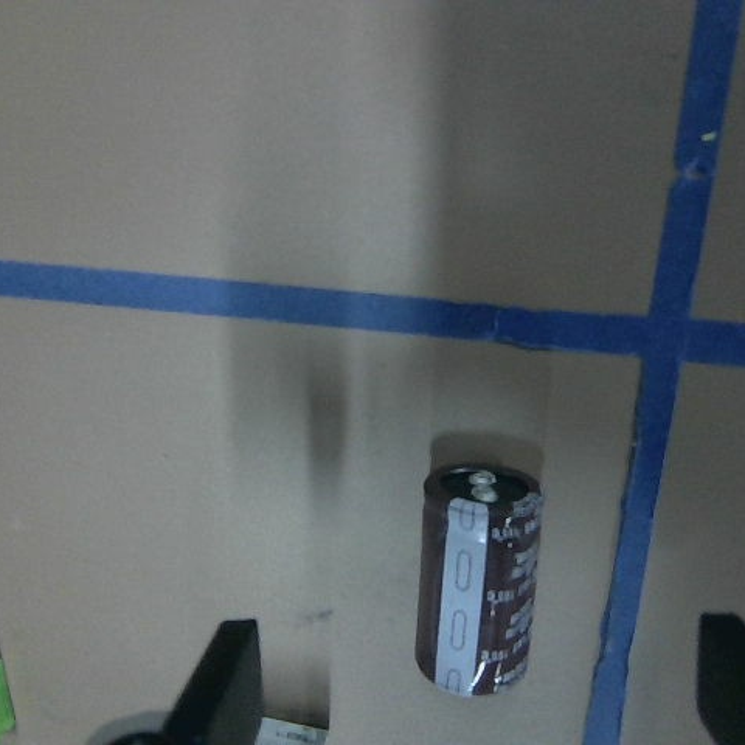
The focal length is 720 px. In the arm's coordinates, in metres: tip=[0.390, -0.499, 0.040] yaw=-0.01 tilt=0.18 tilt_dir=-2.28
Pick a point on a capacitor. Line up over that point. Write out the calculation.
Capacitor: pixel (481, 578)
Going straight down, the gripper lands at: (474, 607)
Error right in the image ~ 0.002 m
Error up in the image ~ 0.008 m
Image right, in the arm's axes = (cos(yaw), sin(yaw)) = (cos(-0.01), sin(-0.01)) = (1.000, -0.010)
Image up, in the arm's axes = (-sin(yaw), cos(yaw)) = (0.010, 1.000)
Move = error right * image right + error up * image up = 0.002 * (1.000, -0.010) + 0.008 * (0.010, 1.000) = (0.002, 0.008) m
New position = tip + move = (0.390, -0.499) + (0.002, 0.008) = (0.392, -0.491) m
Length of the move = sqrt(0.002**2 + 0.008**2) = 0.008 m
Already lined up (within 0.02 m)? 0.008 < 0.02, so yes
